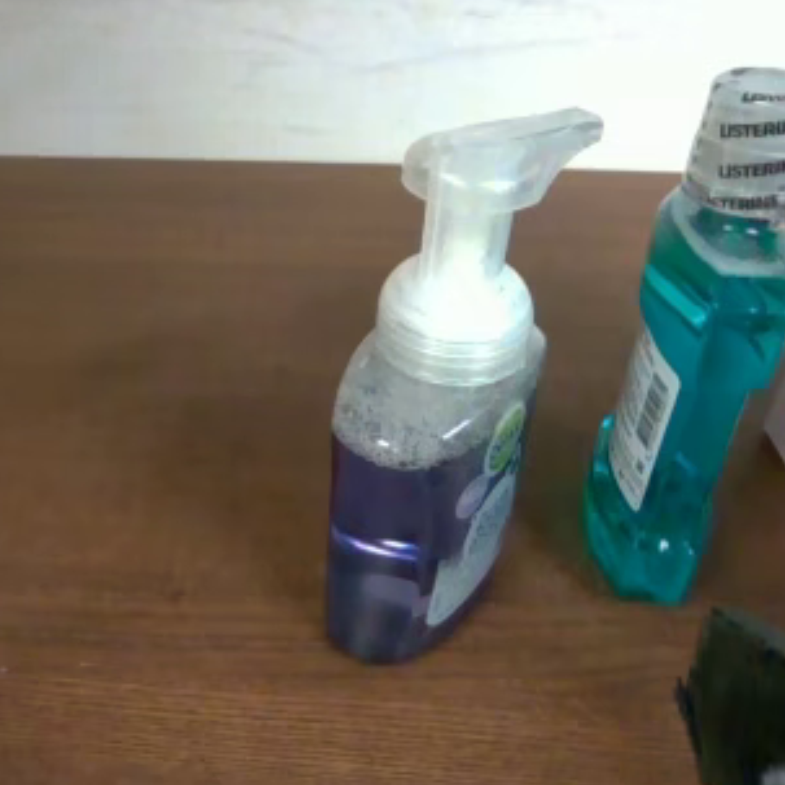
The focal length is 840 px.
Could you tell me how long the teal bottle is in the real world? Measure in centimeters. 17.3 cm
